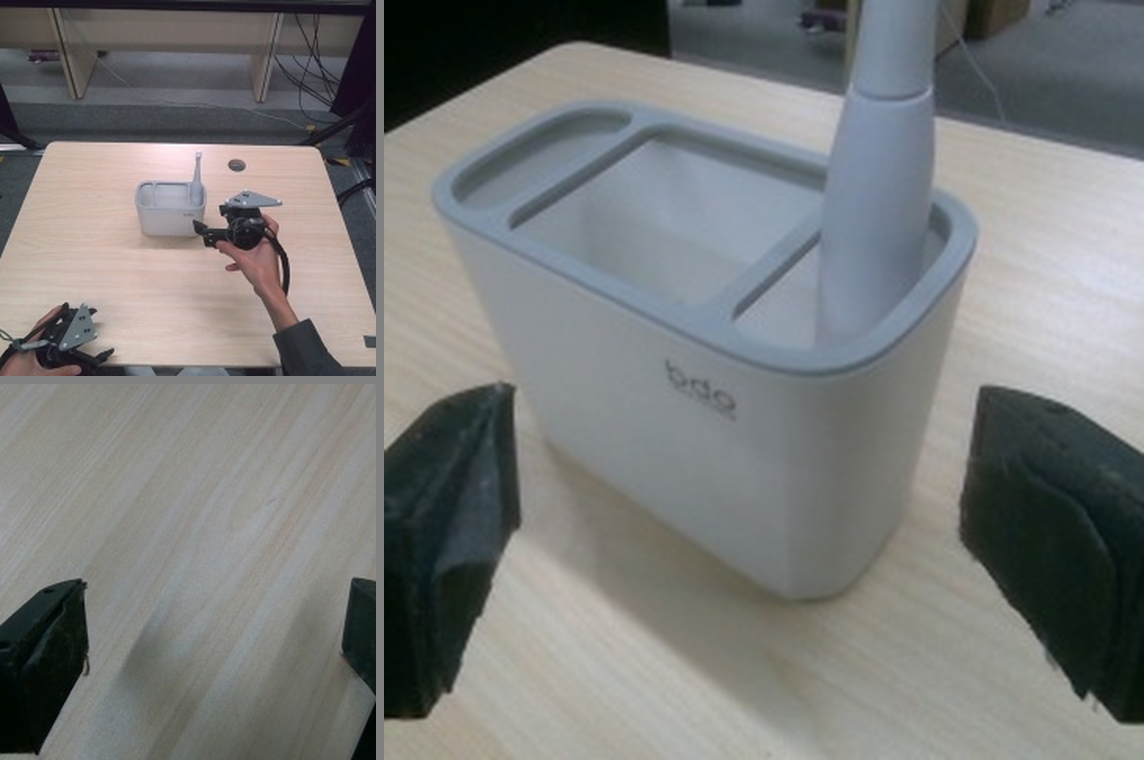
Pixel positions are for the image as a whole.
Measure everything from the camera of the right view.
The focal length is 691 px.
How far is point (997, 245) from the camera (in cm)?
33.3
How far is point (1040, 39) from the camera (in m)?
1.97
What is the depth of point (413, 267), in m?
0.38
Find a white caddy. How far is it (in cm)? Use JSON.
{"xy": [705, 362], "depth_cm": 15.2}
